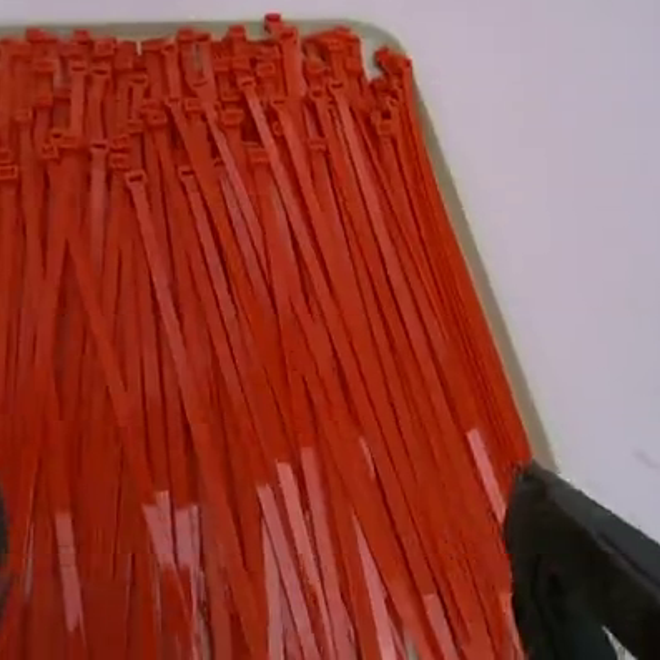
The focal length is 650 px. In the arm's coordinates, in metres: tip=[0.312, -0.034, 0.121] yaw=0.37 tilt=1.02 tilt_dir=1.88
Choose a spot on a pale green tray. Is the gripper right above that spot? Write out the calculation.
Pale green tray: at (469, 253)
Going straight down, the gripper lands at: (212, 600)
Error right in the picture ≈ 0.116 m
Error up in the picture ≈ 0.147 m
Picture right, in the arm's axes = (cos(yaw), sin(yaw)) = (cos(0.37), sin(0.37)) = (0.932, 0.362)
Picture up, in the arm's axes = (-sin(yaw), cos(yaw)) = (-0.362, 0.932)
Move = error right * picture right + error up * picture up = 0.116 * (0.932, 0.362) + 0.147 * (-0.362, 0.932) = (0.055, 0.179) m
Goal = tip + move = (0.312, -0.034) + (0.055, 0.179) = (0.367, 0.145) m
Length of the move = sqrt(0.055^2 + 0.179^2) = 0.187 m
Lined up (within 0.02 m)? 0.187 >= 0.02, so no
